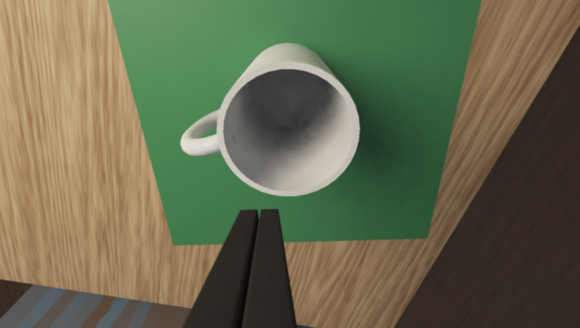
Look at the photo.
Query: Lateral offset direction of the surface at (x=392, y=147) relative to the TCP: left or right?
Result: Right
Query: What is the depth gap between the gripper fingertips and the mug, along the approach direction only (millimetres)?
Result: 149 millimeters
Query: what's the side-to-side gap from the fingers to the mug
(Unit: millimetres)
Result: Right: 9 millimeters
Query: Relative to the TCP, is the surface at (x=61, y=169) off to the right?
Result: No
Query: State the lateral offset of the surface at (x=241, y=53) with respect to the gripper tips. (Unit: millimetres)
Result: Left: 22 millimeters
